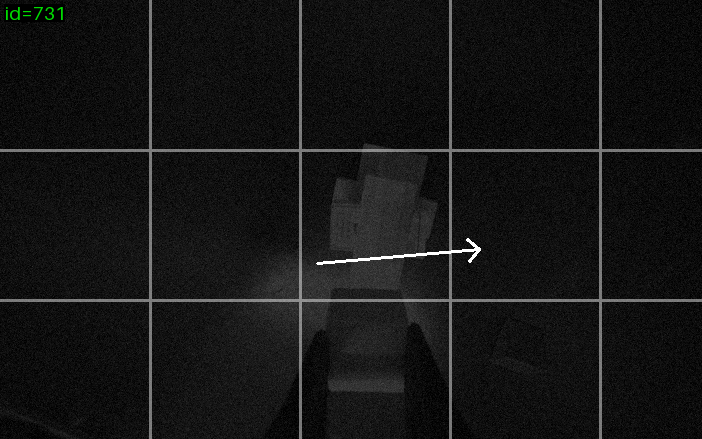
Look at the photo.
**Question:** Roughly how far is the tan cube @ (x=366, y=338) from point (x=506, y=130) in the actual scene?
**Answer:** 177 mm

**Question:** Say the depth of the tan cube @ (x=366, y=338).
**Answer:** 78 mm

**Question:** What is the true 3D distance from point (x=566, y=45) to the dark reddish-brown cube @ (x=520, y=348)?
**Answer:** 209 mm

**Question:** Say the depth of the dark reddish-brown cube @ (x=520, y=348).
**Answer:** 190 mm

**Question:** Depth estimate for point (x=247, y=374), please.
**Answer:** 256 mm

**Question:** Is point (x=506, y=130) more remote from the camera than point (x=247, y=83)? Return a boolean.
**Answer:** False

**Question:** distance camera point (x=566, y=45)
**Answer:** 169 mm

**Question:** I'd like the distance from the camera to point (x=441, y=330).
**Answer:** 213 mm

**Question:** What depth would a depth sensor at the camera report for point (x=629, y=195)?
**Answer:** 175 mm

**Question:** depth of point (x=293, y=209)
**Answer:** 221 mm

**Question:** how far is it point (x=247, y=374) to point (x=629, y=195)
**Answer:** 361 mm

